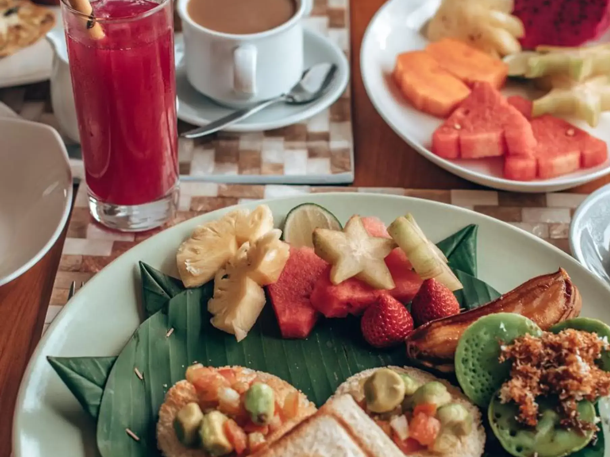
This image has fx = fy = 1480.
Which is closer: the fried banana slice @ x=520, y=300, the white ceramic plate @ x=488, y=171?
The fried banana slice sits closer.
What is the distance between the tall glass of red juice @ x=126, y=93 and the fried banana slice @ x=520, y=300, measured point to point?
About 9.6 inches.
